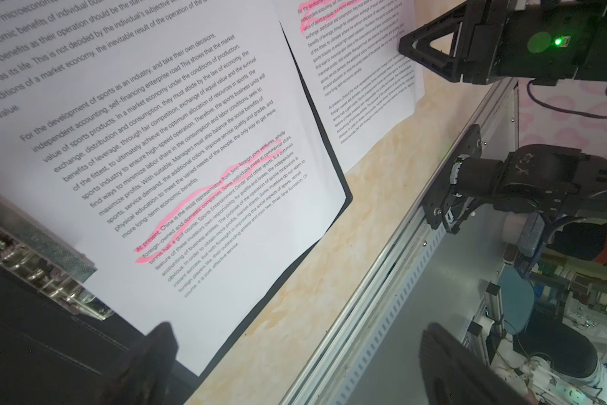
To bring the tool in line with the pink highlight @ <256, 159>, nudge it left.
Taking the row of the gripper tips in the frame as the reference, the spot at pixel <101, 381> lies below it.
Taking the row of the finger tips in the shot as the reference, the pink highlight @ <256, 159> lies above it.
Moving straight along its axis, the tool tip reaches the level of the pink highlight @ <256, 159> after 0.146 m.
